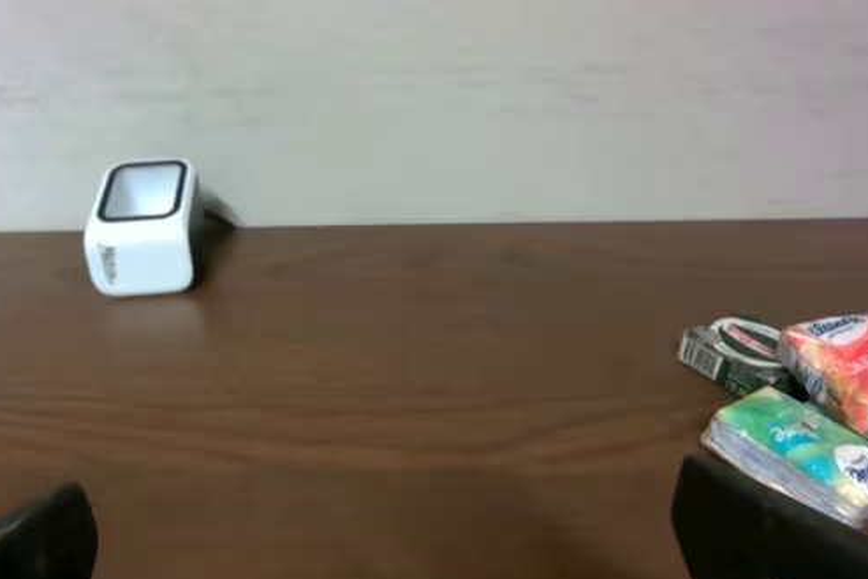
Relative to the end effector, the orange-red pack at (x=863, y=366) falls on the right.
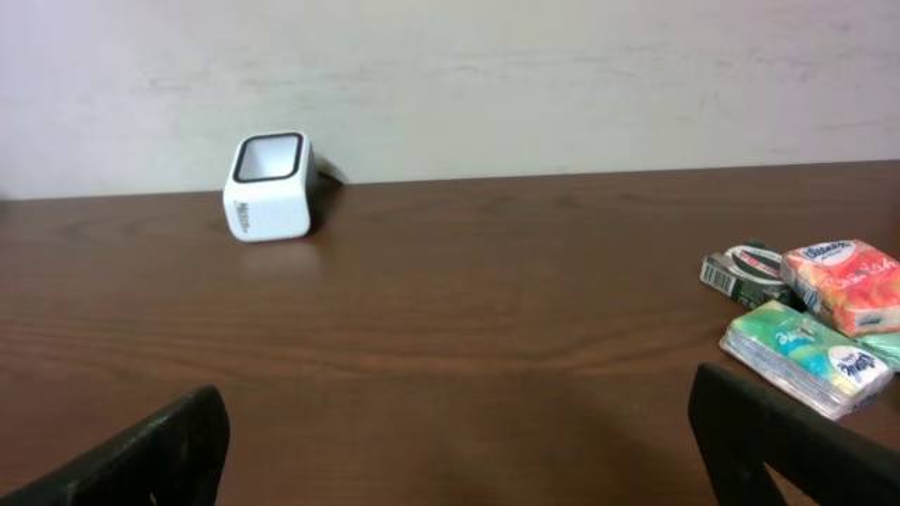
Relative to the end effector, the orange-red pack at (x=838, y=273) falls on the right.
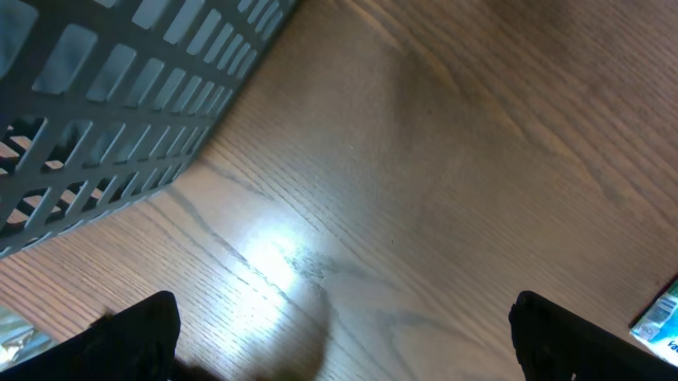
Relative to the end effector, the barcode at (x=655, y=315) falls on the right.
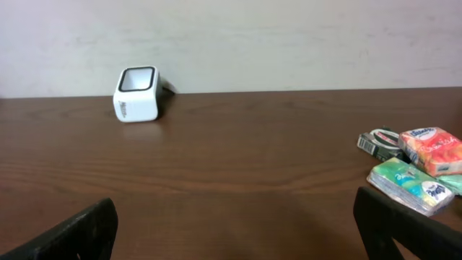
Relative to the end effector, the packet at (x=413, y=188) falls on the right.
